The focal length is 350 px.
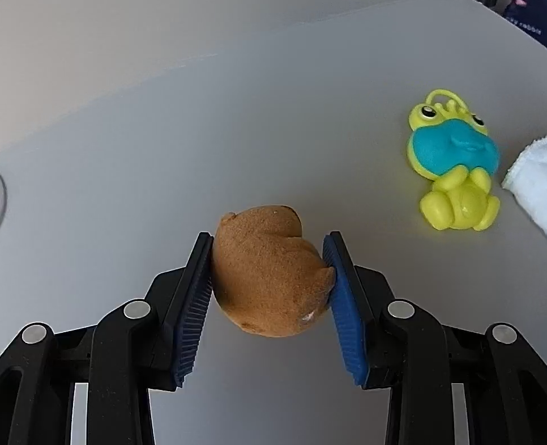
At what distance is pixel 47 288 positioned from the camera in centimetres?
12.5

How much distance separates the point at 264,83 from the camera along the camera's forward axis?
0.20 meters

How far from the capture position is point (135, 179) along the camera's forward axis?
0.16m

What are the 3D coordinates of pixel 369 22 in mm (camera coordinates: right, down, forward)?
(86, -171, 261)

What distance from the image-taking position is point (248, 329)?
0.11m

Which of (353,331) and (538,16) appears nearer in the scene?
(353,331)

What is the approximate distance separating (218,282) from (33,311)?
0.09m

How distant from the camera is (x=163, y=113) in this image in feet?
0.59

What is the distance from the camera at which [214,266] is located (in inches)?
4.18

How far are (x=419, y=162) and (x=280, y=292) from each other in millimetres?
108

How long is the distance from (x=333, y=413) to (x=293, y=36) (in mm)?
241

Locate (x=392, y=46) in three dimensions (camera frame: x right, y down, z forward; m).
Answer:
(0.097, -0.138, 0.243)

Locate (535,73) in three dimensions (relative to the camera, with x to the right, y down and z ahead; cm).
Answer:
(27.6, -14.1, 26.3)

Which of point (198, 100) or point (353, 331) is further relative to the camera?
point (198, 100)

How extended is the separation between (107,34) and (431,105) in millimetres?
183

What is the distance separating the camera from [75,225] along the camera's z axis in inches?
5.58

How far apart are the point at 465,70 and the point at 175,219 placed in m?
0.26

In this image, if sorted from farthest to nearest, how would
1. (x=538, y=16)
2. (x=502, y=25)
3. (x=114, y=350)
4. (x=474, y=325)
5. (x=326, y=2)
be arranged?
(x=538, y=16), (x=502, y=25), (x=326, y=2), (x=474, y=325), (x=114, y=350)

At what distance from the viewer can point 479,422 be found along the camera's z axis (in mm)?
58

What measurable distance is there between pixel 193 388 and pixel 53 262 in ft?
0.26

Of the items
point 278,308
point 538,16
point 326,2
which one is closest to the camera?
point 278,308

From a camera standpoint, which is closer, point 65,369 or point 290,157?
point 65,369

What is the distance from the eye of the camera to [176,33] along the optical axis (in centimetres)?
18.4
